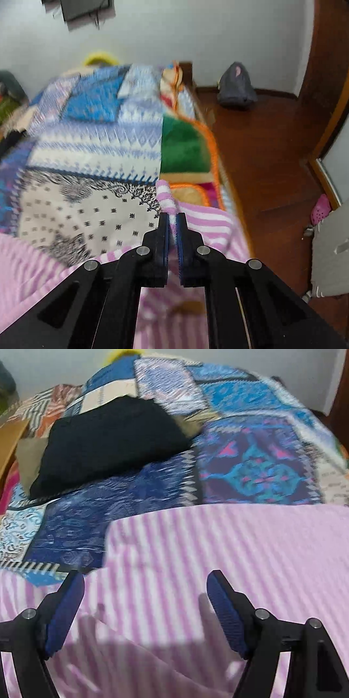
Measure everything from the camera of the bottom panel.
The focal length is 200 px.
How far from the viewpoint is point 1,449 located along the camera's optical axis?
40.5 centimetres

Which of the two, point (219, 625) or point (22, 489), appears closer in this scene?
point (219, 625)

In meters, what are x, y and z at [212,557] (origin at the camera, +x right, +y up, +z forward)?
(0.031, -0.028, 0.162)

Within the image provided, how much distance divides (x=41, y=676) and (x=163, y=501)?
0.669 feet

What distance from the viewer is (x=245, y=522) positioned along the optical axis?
0.588 feet

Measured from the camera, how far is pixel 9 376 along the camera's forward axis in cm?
74.2

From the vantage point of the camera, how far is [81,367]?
969 millimetres

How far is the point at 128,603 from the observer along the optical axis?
0.145m

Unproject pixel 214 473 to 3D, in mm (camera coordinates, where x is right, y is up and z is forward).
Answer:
(48, 59, 231)

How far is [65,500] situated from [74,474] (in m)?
0.041

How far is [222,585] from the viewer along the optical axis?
10.0 centimetres

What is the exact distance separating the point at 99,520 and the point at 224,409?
0.406 meters

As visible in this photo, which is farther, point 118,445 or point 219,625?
point 118,445

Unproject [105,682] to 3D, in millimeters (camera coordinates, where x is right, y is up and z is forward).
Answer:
(-44, -114, 104)

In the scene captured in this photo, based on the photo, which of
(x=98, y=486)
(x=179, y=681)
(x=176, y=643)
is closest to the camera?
(x=179, y=681)

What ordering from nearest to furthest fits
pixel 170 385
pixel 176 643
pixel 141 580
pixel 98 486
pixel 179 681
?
pixel 179 681 → pixel 176 643 → pixel 141 580 → pixel 98 486 → pixel 170 385

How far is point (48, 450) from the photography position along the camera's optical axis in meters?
0.258

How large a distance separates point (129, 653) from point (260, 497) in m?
0.213

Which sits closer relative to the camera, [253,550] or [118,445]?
[253,550]

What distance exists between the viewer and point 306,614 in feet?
0.433

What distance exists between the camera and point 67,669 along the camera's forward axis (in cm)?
10.2

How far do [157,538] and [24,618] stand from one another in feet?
0.412

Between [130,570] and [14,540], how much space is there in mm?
162
